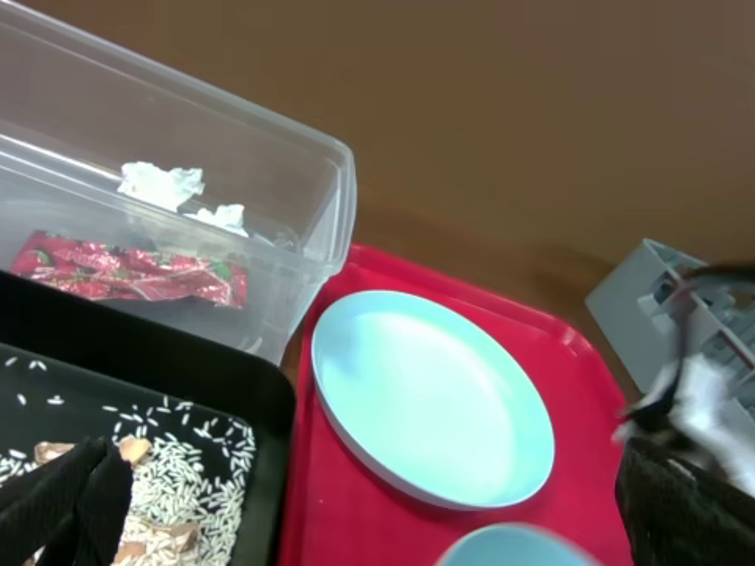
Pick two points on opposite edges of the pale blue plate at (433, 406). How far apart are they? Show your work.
Real size ~ 18.3 cm
Edge pixels: (326, 313), (536, 493)
Size in pixels = sqrt((536 - 326)**2 + (493 - 313)**2) = 277 px
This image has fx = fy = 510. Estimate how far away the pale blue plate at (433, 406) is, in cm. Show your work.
Distance = focal length * real size / size in pixels = 510 * 18.3 / 277 = 33.7 cm
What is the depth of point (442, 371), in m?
0.397
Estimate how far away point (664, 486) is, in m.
0.079
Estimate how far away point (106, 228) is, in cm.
23.6
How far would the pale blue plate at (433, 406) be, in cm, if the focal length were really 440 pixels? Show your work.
Distance = focal length * real size / size in pixels = 440 * 18.3 / 277 = 29.1 cm
